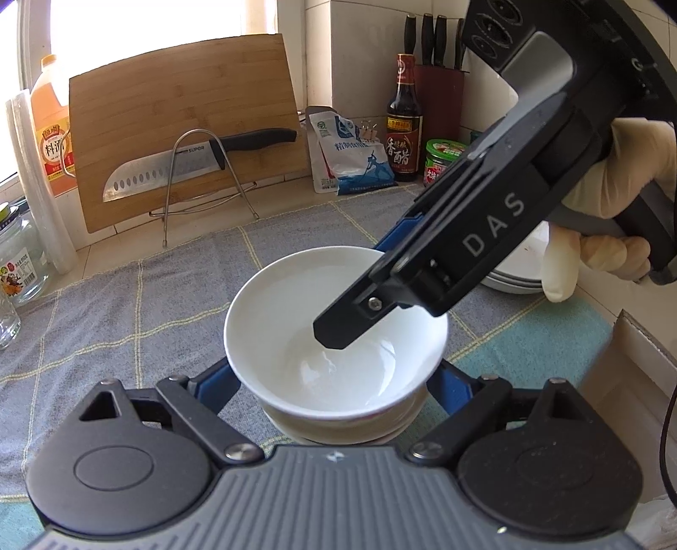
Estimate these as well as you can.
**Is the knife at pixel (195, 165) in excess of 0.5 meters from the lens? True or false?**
False

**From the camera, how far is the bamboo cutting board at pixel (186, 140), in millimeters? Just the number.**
375

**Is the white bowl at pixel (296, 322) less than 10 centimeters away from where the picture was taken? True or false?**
False

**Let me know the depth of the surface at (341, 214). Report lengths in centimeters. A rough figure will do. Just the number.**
46

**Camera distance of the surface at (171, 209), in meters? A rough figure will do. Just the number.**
0.48

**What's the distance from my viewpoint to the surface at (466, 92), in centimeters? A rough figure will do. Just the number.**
52

